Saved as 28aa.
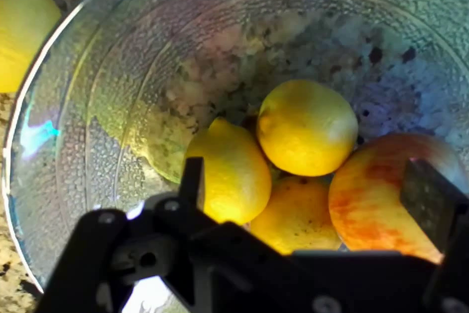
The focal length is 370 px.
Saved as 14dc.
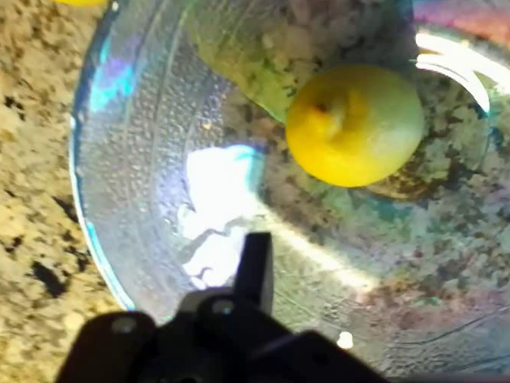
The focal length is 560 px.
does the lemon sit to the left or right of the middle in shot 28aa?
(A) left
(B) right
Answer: (B) right
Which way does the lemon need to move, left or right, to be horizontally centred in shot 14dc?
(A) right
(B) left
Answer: (B) left
